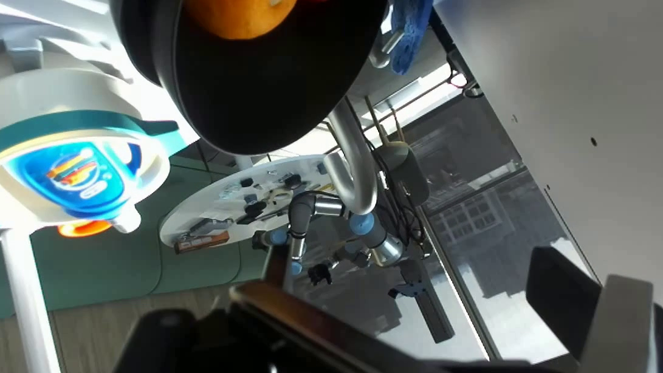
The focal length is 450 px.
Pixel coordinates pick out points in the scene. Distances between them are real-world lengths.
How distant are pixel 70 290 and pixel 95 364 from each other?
39.5cm

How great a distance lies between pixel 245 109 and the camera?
0.302 meters

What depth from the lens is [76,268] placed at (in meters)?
1.963

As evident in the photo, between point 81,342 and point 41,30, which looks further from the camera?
point 81,342

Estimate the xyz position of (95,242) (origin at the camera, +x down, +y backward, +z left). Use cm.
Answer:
(25.6, -203.8, 108.6)

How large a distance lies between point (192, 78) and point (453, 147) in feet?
12.252

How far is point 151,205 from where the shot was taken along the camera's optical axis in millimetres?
2275

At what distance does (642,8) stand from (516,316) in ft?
12.137

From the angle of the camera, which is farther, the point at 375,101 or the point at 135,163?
the point at 375,101

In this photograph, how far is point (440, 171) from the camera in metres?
3.852

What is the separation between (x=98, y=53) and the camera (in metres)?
0.317

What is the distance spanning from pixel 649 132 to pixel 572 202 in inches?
5.88

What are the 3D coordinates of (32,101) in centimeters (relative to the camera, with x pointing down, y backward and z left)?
(-5.2, -27.1, 18.2)

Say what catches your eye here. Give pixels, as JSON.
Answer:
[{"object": "grey faucet", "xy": [356, 173]}]

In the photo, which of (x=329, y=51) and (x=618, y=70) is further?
(x=329, y=51)

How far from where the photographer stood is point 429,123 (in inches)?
155.22

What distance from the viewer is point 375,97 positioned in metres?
3.546

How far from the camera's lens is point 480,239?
11.941 ft
